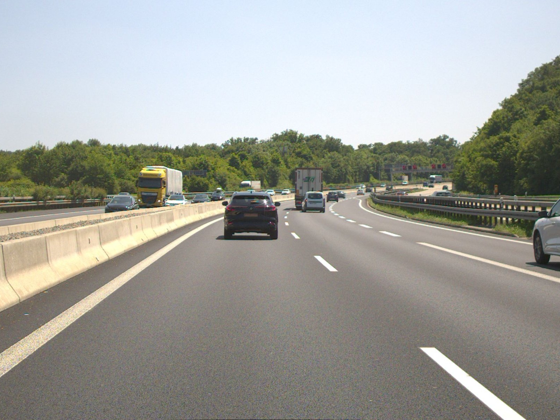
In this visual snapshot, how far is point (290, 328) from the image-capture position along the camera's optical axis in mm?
13833

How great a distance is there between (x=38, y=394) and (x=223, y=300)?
26.8 ft

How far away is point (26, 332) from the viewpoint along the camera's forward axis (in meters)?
13.2

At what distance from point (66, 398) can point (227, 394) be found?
122cm

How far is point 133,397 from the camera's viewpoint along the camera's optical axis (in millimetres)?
9016

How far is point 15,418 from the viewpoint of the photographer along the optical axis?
8153 mm

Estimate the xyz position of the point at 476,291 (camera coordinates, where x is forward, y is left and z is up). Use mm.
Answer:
(19332, -3158, -1297)

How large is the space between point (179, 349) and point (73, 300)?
5383mm

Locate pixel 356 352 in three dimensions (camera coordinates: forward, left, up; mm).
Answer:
(11743, -742, -1383)

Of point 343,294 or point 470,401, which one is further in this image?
point 343,294

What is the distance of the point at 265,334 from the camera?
13.1 m

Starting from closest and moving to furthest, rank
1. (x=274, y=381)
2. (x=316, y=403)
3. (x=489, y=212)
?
(x=316, y=403) → (x=274, y=381) → (x=489, y=212)

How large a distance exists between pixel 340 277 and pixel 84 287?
16.4 ft

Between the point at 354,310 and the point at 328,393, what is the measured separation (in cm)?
672

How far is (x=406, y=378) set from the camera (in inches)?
398

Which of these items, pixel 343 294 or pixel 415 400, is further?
pixel 343 294

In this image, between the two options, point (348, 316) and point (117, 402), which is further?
point (348, 316)

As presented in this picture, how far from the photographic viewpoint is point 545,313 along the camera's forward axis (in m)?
15.8

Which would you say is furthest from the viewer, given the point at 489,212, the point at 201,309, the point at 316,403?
the point at 489,212

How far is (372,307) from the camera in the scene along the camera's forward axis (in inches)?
645

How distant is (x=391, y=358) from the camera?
1131cm

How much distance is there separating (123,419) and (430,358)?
4.03 m

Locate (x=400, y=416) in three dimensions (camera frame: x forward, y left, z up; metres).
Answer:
(8.28, -0.83, -1.41)
